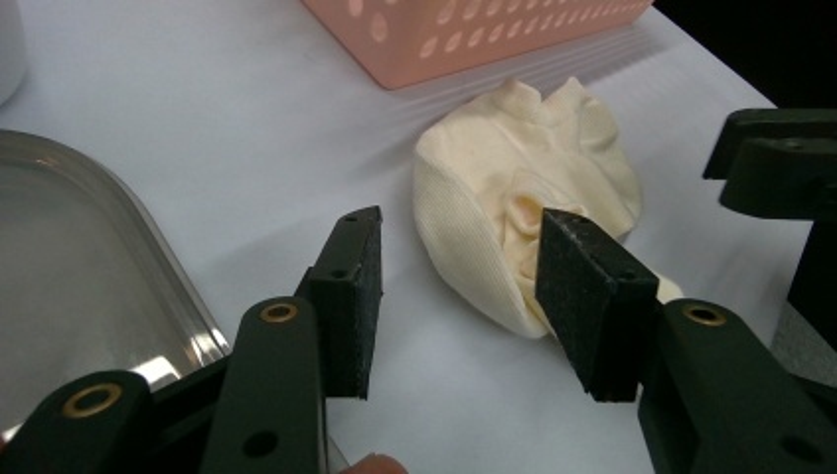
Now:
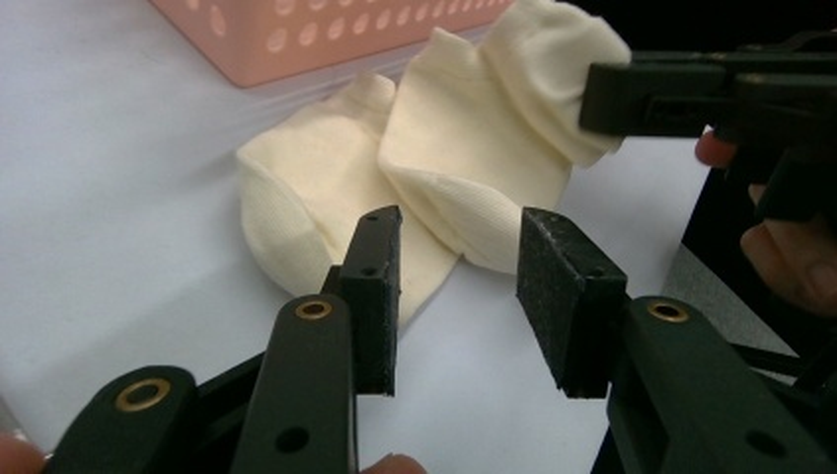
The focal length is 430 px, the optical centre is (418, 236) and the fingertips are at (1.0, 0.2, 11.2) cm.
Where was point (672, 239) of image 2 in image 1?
[779, 274]
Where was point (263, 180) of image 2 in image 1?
[444, 179]
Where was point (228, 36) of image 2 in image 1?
[385, 42]
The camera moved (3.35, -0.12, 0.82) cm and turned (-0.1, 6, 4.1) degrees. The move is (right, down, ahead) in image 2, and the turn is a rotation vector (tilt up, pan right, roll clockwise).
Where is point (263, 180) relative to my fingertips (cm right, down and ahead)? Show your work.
In image 1: (444, 179)
Lens distortion: small
With the camera's turn undone = (444, 179) rotated by (0.1, -6, -4.1) degrees = (395, 178)
Parallax in x = 395 − 263 = 132 px
Pixels from centre = 395 − 418 = -23 px
Depth = (focal length × move right − pixels from centre × move ahead) ÷ parallax = (430 × 3.35 − (-23) × 0.82) ÷ 132 = (1440.5 − (-18.86)) ÷ 132 = 1459.36 ÷ 132 = 11.1 cm
Right of the camera = (x − centre x) × depth ÷ focal length = (263 − 418) × 11.1 ÷ 430 = -4.0 cm
Down from the camera = (y − centre y) × depth ÷ focal length = (180 − 236) × 11.1 ÷ 430 = -1.4 cm
Offset = (right, down, depth) − fingertips = (-4.0, -1.4, 11.1) − (1.0, 0.2, 11.2) = (-5.0, -1.6, -0.1) cm
If I closed now, would that point be between the fingertips? no
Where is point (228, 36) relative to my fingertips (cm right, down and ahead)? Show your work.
In image 1: (385, 42)
Lens distortion: small
With the camera's turn undone = (385, 42) rotated by (0.1, -6, -4.1) degrees = (325, 43)
Parallax in x = 325 − 228 = 97 px
Pixels from centre = 325 − 418 = -93 px
Depth = (focal length × move right − pixels from centre × move ahead) ÷ parallax = (430 × 3.35 − (-93) × 0.82) ÷ 97 = (1440.5 − (-76.26)) ÷ 97 = 1516.76 ÷ 97 = 15.6 cm
Right of the camera = (x − centre x) × depth ÷ focal length = (228 − 418) × 15.6 ÷ 430 = -6.9 cm
Down from the camera = (y − centre y) × depth ÷ focal length = (36 − 236) × 15.6 ÷ 430 = -7.3 cm
Offset = (right, down, depth) − fingertips = (-6.9, -7.3, 15.6) − (1.0, 0.2, 11.2) = (-7.9, -7.5, 4.4) cm
If I closed now, would that point be between the fingertips? no
